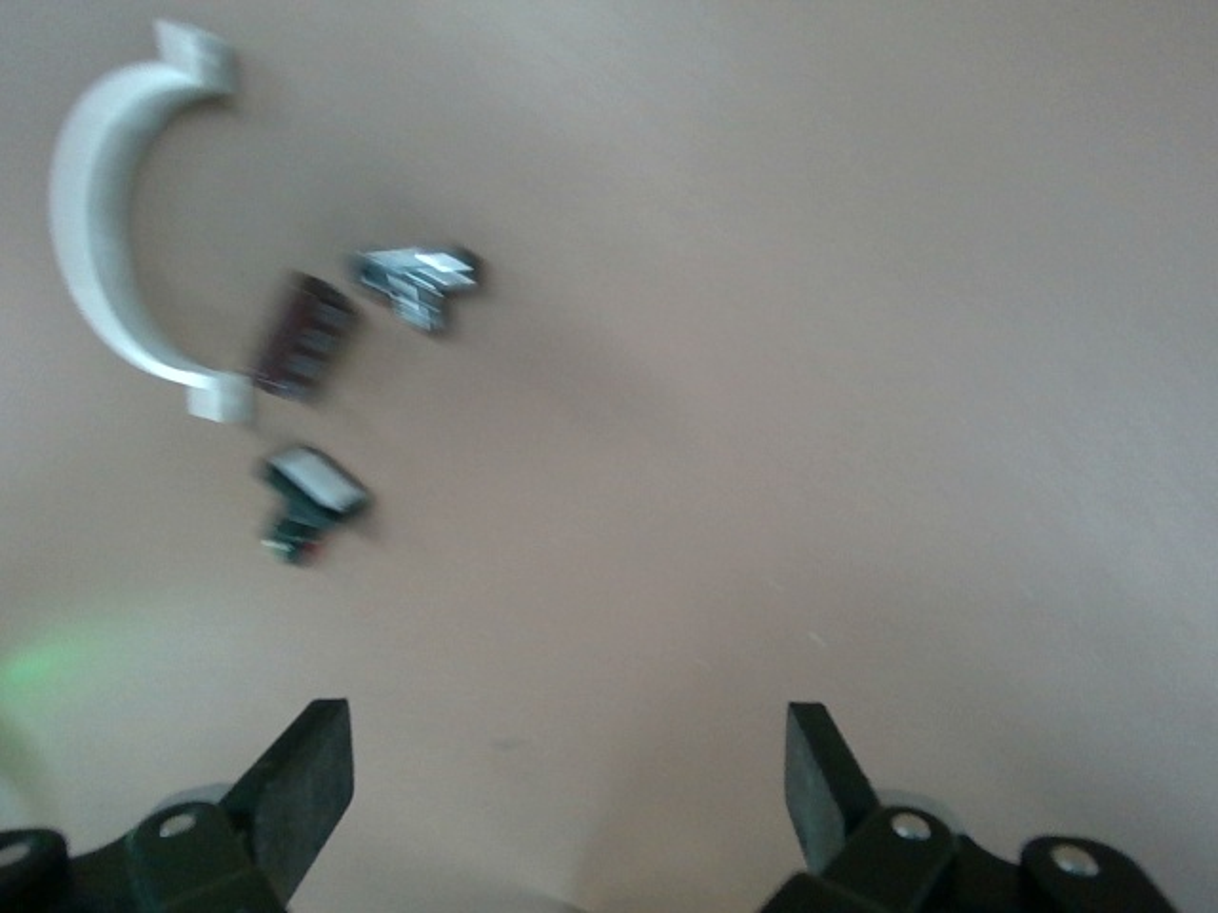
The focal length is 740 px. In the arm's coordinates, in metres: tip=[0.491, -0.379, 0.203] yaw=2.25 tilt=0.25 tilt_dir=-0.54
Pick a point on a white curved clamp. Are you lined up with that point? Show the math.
White curved clamp: at (128, 105)
Spot straight below the gripper: (694, 516)
Error right in the picture ≈ -0.296 m
Error up in the picture ≈ 0.213 m
Picture right, in the arm's axes = (cos(yaw), sin(yaw)) = (cos(2.25), sin(2.25)) = (-0.628, 0.778)
Picture up, in the arm's axes = (-sin(yaw), cos(yaw)) = (-0.778, -0.628)
Move = error right × picture right + error up × picture up = -0.296 × (-0.628, 0.778) + 0.213 × (-0.778, -0.628) = (0.020, -0.364) m
New position = tip + move = (0.491, -0.379) + (0.020, -0.364) = (0.511, -0.743) m
Distance to move = √(0.020² + (-0.364)²) = 0.365 m
Lined up (within 0.02 m)? 0.365 ≥ 0.02, so no
